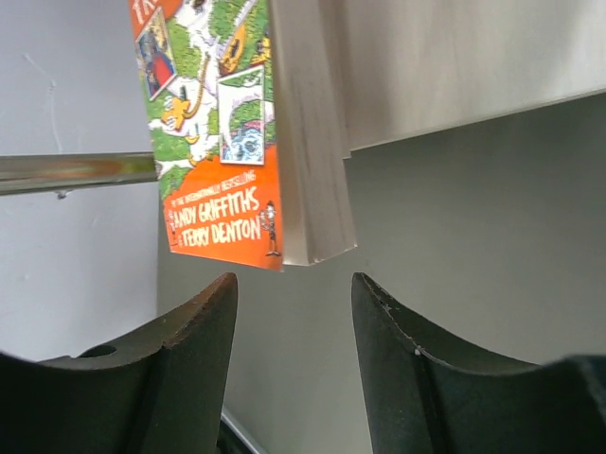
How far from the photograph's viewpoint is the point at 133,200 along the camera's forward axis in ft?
1.71

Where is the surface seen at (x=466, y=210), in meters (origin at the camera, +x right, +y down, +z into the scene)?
(0.105, -0.013, 0.238)

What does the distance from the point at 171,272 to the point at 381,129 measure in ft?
1.40

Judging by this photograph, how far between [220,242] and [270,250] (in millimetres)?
44

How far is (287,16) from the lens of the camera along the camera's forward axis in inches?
5.87

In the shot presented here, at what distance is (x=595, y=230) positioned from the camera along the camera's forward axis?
194 millimetres

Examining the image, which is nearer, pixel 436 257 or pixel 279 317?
pixel 436 257

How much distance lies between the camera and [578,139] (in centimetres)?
19.3

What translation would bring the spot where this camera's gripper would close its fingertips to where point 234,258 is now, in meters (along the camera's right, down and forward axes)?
(-0.029, -0.007, 0.027)

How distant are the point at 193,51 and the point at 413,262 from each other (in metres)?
0.20

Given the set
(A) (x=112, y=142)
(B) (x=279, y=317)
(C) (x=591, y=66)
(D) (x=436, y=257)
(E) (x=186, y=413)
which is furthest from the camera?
(A) (x=112, y=142)

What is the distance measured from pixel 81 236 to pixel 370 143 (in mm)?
447

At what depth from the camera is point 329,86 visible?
16.4 cm

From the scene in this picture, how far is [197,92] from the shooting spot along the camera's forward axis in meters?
0.18

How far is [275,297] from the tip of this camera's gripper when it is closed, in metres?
0.24

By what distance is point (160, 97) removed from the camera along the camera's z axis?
21.4 centimetres

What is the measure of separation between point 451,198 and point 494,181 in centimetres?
2.9

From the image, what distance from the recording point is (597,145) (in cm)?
18.8

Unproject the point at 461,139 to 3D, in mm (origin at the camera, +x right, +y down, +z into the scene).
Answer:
(100, -57, 232)

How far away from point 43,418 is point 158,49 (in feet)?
0.70

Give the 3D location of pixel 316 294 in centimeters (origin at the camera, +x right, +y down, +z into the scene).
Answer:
(1.3, 6.0, 34.4)

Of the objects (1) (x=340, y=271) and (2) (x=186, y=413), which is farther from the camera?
(1) (x=340, y=271)

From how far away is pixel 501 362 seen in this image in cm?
6.7

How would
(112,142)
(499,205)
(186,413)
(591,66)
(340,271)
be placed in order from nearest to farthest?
(186,413) → (591,66) → (499,205) → (340,271) → (112,142)

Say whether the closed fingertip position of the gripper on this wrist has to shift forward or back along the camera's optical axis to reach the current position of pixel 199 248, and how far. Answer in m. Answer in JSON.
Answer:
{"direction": "forward", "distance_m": 0.056}

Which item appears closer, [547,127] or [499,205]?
[547,127]

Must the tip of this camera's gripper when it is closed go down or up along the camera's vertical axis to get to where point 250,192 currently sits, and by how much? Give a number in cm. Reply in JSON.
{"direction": "up", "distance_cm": 3.6}
